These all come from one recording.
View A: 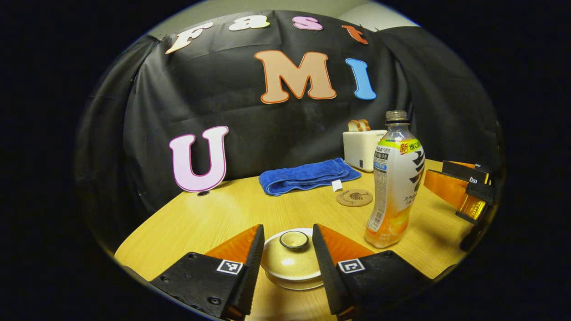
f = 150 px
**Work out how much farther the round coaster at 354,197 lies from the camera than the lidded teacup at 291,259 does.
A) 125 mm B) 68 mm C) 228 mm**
C

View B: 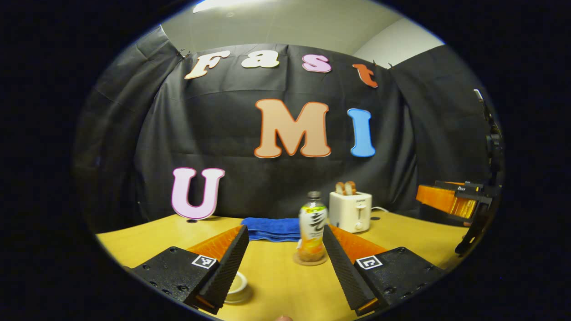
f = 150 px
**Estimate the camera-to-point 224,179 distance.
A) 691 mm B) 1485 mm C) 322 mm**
A

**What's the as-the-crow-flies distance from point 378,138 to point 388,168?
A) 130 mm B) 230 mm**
B

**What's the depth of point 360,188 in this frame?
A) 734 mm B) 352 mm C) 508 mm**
A

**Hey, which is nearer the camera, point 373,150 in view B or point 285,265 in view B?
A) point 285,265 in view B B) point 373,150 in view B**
A

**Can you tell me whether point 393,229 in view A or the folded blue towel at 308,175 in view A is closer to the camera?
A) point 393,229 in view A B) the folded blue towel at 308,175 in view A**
A

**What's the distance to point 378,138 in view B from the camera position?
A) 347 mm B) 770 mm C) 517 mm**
B

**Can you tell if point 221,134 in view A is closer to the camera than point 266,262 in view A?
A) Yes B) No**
B

